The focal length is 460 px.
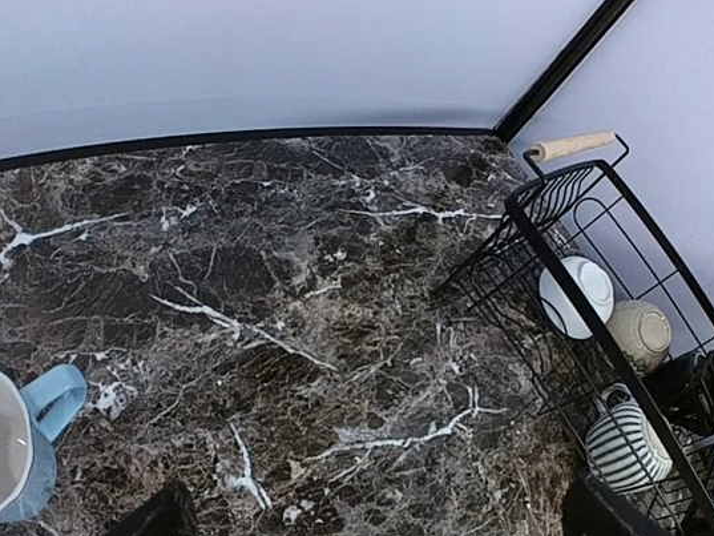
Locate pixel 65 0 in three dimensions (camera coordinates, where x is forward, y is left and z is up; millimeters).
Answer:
(274, 238, 215)

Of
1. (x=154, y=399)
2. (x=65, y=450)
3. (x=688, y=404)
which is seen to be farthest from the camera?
(x=688, y=404)

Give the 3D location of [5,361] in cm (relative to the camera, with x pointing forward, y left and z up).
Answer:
(26.8, 26.3, -6.9)

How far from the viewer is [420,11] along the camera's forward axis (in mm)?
485

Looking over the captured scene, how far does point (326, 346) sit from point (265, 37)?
1.029 feet

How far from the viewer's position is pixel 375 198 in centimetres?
53.7

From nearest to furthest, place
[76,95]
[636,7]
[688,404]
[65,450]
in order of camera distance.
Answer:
[65,450], [76,95], [688,404], [636,7]

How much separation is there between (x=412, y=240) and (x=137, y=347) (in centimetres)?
32.4

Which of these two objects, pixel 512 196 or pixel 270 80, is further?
pixel 270 80

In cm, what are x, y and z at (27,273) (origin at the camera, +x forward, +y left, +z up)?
(30.9, 27.2, -0.5)

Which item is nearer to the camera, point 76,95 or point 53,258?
point 53,258

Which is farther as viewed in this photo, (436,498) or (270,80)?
(270,80)

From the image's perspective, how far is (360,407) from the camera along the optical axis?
38.2cm

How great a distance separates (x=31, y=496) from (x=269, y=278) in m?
0.278

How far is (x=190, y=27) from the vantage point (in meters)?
0.367

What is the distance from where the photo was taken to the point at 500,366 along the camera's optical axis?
1.570 feet

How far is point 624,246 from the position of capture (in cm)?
67.6

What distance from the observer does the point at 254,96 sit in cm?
48.9

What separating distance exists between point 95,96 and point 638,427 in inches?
24.95

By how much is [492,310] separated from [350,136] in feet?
0.943

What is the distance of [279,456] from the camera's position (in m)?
0.328

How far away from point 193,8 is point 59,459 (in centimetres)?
38.5

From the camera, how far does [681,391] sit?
42.0cm
